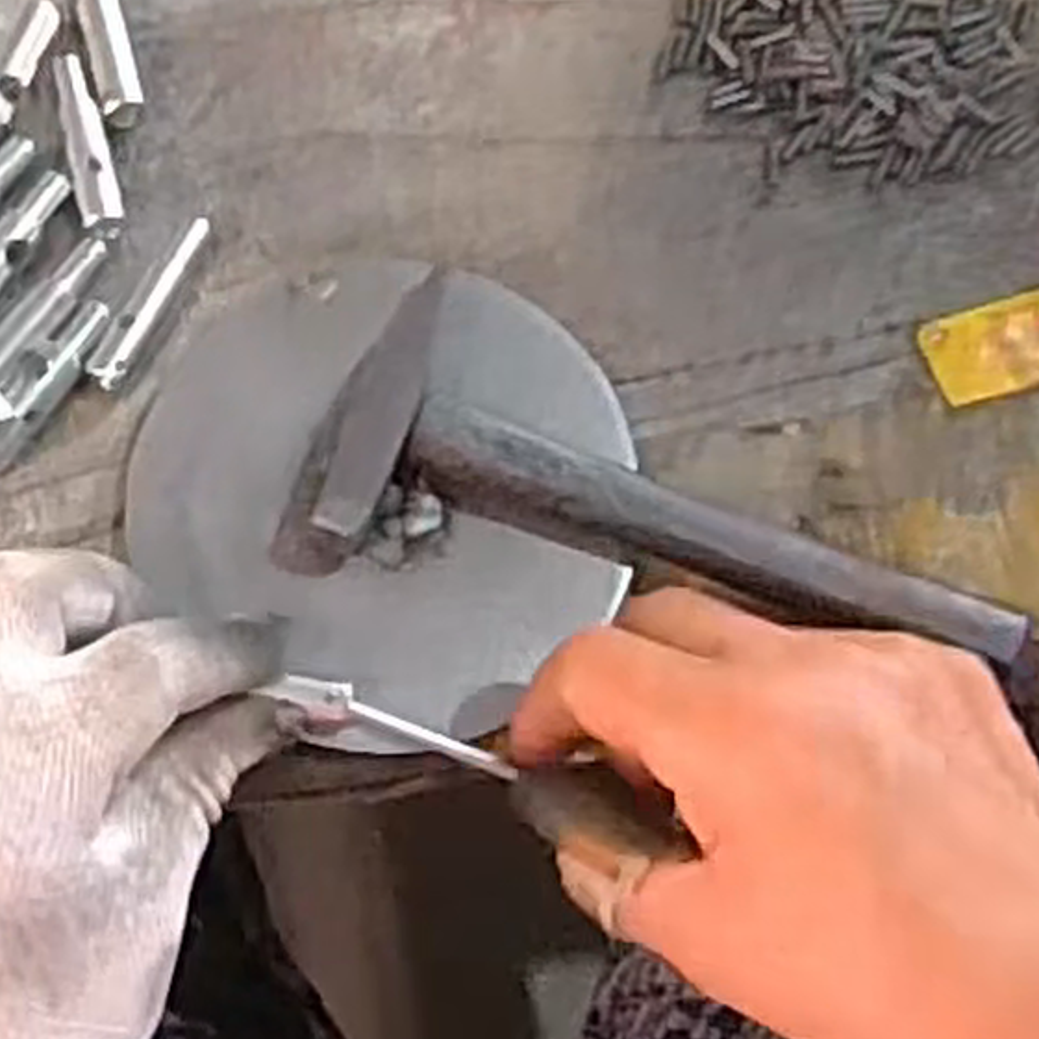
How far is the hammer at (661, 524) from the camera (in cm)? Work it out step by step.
Edges: (394, 310), (1013, 672)
Actual span across the line of sight ≈ 17.8 cm
Span in the image = √((1013 - 394)² + (672 - 310)²) = 717 px
Focal length ≈ 1460 px
Depth = focal length · actual span / span in the image = 1460 · 17.8 / 717 = 36.2 cm
